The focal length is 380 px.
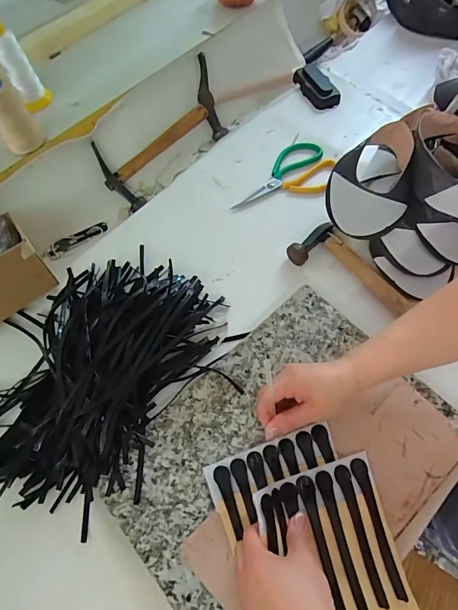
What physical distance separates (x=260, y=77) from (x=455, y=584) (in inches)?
38.37

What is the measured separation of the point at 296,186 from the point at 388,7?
576 mm

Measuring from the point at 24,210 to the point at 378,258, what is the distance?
0.574 meters

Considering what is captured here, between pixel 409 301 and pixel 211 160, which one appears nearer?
pixel 409 301

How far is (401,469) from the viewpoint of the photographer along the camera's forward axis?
1.433 ft

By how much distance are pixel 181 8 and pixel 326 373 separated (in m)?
0.735

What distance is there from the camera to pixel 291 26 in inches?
31.76

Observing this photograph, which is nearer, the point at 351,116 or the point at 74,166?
the point at 74,166

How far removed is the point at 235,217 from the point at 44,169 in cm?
32.5

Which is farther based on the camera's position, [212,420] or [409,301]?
[409,301]

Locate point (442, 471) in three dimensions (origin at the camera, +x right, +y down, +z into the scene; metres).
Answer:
(0.244, 0.189, 0.434)

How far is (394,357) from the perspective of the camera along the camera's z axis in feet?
1.349

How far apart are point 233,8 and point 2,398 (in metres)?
0.810

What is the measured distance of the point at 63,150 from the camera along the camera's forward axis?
0.628 meters

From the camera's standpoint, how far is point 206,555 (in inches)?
16.24

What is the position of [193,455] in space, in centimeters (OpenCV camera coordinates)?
(-4.3, 18.1, 45.9)

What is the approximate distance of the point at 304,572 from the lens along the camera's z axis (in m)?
0.342

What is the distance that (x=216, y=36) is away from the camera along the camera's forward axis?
71.4 cm

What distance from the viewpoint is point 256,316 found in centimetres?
55.8

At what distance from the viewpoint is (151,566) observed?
1.356ft

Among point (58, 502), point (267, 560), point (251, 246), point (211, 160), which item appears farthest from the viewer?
point (211, 160)

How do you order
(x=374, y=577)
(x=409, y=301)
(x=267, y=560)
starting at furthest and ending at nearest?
1. (x=409, y=301)
2. (x=374, y=577)
3. (x=267, y=560)

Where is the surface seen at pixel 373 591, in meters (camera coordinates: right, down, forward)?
(0.147, 0.293, 0.389)
